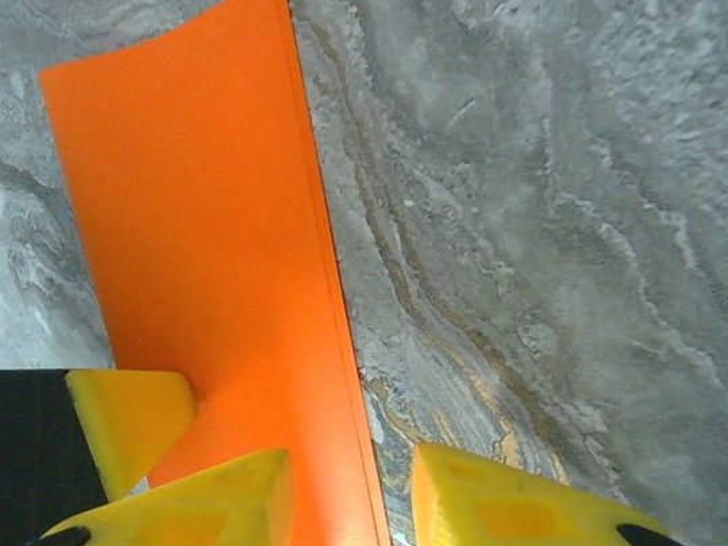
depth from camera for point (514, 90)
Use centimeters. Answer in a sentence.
I'd estimate 8.3 cm.
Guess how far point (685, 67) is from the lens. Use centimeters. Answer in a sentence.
It's 6.9 cm away.
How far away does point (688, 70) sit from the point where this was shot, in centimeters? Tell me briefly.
6.9 cm, roughly.
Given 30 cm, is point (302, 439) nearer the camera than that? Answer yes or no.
yes
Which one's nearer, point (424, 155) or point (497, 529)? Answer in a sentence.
The nearer one is point (497, 529).
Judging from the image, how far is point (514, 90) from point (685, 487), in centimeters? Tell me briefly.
About 6.8 cm apart.
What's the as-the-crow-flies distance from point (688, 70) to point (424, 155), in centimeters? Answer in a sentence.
That's roughly 4.2 cm.
